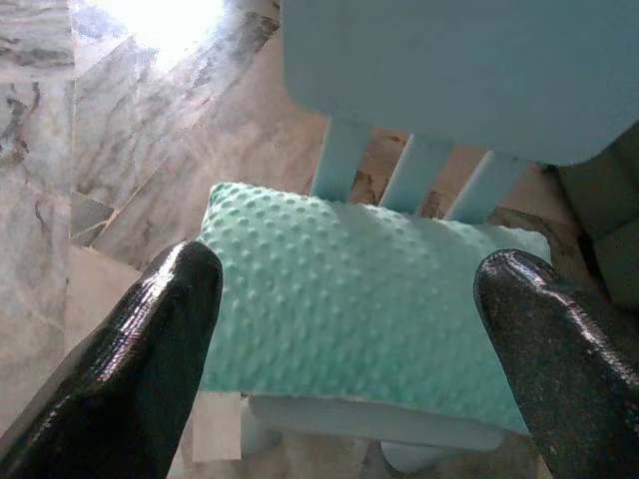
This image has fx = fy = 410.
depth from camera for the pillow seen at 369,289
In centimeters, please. 40.1 cm
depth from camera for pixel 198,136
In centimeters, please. 94.3 cm
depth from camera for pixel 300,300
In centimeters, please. 38.6 cm
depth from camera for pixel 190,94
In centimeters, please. 100.3 cm
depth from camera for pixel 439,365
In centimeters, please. 39.3 cm
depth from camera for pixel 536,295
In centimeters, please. 7.9 cm
